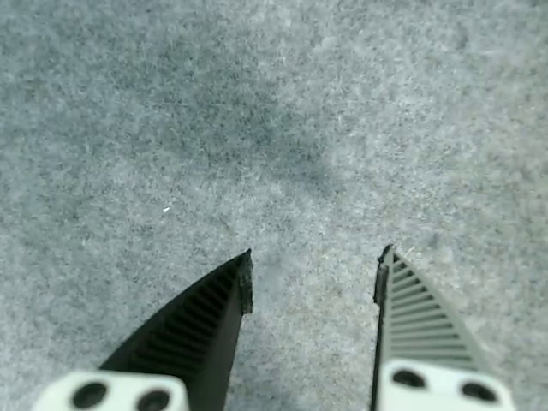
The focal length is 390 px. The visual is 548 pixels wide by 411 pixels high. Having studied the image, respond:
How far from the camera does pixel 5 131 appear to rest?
6.36 inches

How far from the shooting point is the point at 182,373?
3.24 inches

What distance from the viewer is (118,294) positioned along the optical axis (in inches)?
6.61

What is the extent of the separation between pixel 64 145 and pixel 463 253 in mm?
169

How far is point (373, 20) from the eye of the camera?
5.72 inches

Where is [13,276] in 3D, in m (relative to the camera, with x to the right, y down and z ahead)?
(-0.115, 0.032, 0.171)

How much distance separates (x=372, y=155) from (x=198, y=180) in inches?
2.76

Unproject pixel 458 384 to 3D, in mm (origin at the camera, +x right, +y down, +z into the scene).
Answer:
(34, 33, 72)

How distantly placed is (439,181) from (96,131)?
0.458 ft

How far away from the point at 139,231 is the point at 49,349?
0.230ft

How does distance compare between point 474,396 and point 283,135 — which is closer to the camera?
point 474,396

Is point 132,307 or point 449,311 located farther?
point 132,307

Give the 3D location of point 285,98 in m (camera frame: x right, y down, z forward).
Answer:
(0.005, -0.041, 0.151)

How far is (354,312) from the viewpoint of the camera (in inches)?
6.38

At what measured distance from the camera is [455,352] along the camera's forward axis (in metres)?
0.08

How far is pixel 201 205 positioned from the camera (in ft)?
0.52

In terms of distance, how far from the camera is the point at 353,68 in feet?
0.48

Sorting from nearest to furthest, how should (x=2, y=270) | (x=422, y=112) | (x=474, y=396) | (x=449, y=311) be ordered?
(x=474, y=396)
(x=449, y=311)
(x=422, y=112)
(x=2, y=270)

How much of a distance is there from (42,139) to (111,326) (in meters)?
0.08

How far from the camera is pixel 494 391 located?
0.07 meters

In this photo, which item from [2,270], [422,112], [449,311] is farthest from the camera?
[2,270]

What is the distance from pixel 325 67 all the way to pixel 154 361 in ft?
0.38
